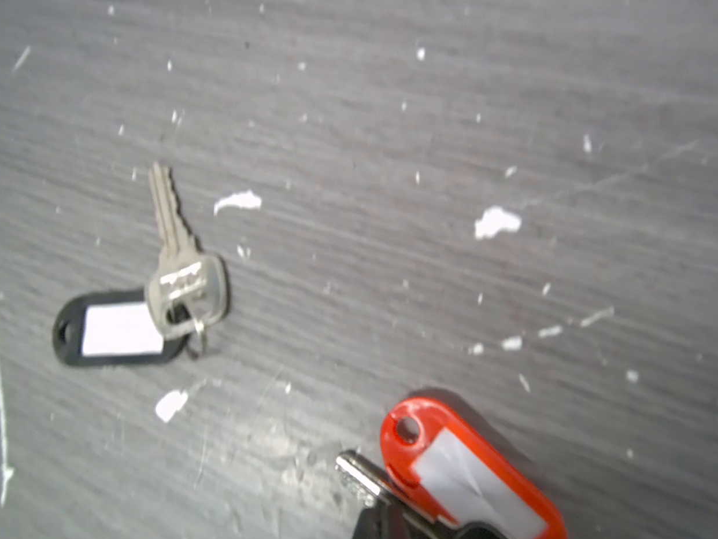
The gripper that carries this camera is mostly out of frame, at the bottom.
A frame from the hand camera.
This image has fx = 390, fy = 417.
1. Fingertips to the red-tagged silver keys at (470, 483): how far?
25 mm
